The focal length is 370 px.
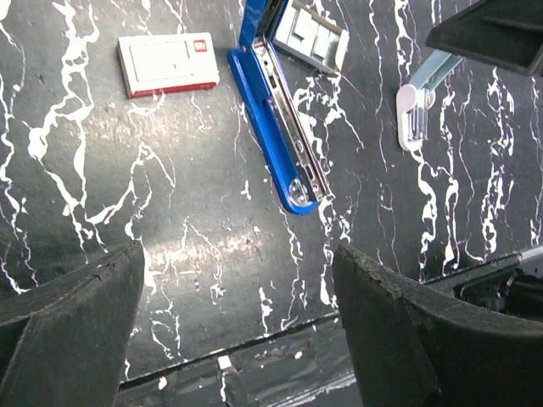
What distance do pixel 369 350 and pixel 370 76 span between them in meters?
0.32

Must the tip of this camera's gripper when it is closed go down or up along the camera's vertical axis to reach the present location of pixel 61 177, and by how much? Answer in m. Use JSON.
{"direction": "up", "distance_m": 0.037}

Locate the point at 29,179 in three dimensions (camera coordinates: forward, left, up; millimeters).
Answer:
(235, 164, 16)

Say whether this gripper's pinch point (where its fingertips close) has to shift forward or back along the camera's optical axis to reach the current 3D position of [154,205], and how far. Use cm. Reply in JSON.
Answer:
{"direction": "forward", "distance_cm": 12.8}

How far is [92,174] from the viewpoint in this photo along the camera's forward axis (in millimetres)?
254

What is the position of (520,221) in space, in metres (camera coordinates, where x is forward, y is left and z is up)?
(0.505, -0.327, -0.024)

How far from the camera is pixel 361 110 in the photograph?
0.37m

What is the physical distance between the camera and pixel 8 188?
0.752 feet

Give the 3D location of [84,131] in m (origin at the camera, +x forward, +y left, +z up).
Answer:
(0.251, 0.133, 0.051)

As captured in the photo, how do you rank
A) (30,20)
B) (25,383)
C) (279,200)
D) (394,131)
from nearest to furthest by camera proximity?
(25,383)
(30,20)
(279,200)
(394,131)

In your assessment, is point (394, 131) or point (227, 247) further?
point (394, 131)

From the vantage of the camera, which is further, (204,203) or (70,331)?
(204,203)

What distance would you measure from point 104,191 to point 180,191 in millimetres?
56

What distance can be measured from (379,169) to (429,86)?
9.5 cm

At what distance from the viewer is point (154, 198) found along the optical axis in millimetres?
276

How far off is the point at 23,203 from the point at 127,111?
9.6cm

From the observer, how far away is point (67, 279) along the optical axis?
98mm

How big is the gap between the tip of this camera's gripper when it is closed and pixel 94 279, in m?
0.06

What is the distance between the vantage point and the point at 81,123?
25.0cm

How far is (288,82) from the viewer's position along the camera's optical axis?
0.33 m

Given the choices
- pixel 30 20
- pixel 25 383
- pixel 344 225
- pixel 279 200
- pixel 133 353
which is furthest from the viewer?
pixel 344 225

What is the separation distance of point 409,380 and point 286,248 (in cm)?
25.0

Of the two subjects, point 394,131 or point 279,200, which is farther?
point 394,131

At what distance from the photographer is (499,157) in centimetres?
47.9

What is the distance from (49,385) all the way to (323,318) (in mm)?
309

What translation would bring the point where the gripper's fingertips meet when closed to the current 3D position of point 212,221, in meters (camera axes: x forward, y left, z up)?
(0.151, 0.035, 0.004)

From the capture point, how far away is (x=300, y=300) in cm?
34.3
